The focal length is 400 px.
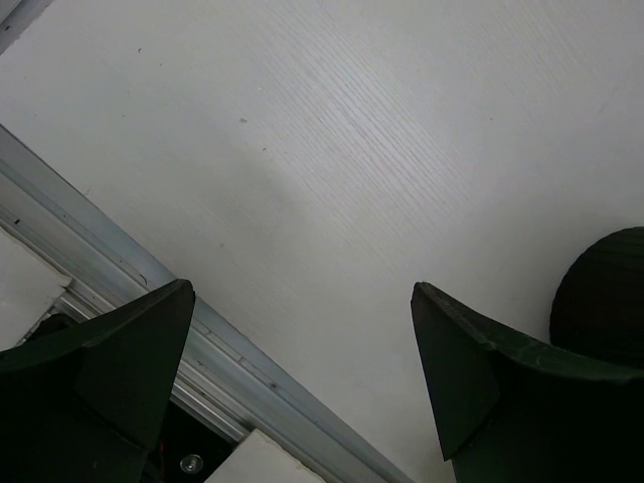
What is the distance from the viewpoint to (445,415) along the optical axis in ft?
0.38

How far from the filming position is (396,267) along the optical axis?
1.189 ft

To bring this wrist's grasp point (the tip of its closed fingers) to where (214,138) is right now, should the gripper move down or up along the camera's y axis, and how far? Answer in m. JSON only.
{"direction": "up", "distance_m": 0.104}

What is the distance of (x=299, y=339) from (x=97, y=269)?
0.19 m

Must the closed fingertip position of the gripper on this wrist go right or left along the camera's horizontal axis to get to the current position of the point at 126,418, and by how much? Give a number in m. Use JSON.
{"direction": "left", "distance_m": 0.043}

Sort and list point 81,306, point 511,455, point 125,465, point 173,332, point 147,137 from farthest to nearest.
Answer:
point 81,306, point 147,137, point 173,332, point 125,465, point 511,455

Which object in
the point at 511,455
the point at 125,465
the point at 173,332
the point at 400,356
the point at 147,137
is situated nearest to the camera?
the point at 511,455

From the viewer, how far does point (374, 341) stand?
373 millimetres

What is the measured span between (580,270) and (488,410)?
14.20 inches

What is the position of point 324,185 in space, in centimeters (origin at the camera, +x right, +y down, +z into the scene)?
(0.9, -5.1, 34.0)

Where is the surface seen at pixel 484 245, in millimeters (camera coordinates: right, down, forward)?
(160, 0, 370)

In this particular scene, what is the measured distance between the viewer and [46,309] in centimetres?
32.0

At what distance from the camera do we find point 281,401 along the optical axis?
0.38 metres

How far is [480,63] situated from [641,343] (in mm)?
255

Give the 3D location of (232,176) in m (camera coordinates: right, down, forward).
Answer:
(-0.068, -0.057, 0.328)

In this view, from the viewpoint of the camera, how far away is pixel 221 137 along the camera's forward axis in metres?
0.32

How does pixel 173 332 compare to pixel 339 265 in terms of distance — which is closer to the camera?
pixel 173 332

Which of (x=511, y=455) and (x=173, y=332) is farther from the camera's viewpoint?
(x=173, y=332)

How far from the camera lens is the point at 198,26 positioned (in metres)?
0.30

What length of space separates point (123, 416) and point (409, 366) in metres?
0.33

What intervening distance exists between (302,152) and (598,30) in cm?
28.7

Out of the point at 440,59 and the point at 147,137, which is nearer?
the point at 147,137

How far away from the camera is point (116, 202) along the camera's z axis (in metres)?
0.32

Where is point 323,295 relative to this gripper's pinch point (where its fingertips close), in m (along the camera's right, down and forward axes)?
(0.014, 0.028, 0.208)

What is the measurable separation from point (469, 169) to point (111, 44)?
0.31m

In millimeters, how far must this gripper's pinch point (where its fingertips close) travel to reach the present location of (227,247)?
201

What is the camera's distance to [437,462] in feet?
1.33
